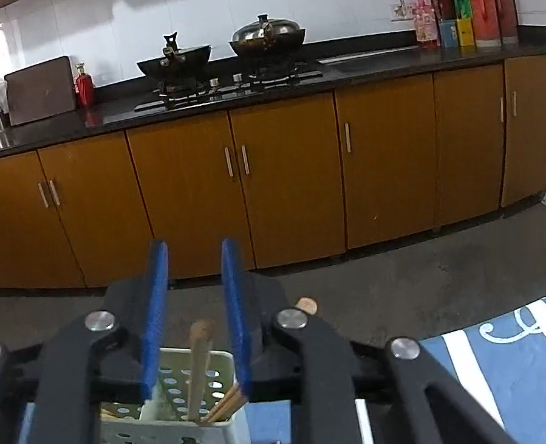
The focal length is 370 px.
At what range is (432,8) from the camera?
60.86 inches

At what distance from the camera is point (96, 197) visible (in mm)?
1320

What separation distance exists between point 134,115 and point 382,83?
91.3 centimetres

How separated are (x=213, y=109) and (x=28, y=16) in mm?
1249

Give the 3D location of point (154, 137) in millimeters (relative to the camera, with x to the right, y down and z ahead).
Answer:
(-413, -295, 1239)

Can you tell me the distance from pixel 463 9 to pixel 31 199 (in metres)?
2.204

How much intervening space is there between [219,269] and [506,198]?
137.3cm

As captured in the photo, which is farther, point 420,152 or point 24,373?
point 420,152

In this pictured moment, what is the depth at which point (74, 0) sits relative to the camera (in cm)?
141.7

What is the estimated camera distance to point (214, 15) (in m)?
1.555

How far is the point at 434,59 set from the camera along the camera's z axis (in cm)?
130.8

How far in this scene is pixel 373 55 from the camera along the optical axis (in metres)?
1.587

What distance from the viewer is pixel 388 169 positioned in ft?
4.593

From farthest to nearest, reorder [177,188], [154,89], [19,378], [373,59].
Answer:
[154,89]
[373,59]
[177,188]
[19,378]

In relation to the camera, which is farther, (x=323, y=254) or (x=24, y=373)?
(x=323, y=254)

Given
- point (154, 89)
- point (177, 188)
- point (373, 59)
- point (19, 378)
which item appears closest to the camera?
point (19, 378)

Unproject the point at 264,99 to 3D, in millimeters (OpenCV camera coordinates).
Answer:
(-22, -413, 1226)

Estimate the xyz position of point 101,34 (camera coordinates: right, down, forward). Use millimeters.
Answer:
(-823, -912, 1520)

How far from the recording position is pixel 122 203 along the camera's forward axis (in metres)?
1.341

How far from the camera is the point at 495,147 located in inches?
55.55

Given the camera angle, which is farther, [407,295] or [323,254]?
[323,254]

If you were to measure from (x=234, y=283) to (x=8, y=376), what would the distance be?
0.063m

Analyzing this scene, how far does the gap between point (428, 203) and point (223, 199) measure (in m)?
0.856
